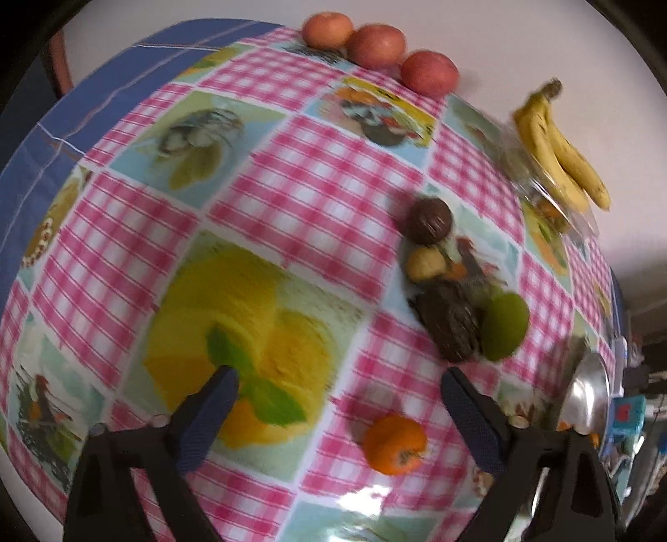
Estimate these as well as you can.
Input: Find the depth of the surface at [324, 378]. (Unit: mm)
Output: 139 millimeters
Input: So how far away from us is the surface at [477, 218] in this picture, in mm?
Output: 197 millimeters
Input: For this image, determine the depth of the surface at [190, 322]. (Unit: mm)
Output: 126 millimeters
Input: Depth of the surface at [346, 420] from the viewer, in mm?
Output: 135 millimeters
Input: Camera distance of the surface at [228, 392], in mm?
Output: 90 millimeters
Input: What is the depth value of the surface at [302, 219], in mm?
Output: 159 millimeters
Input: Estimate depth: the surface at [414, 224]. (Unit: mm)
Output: 156 millimeters
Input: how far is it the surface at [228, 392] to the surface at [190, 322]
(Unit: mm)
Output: 58 millimeters
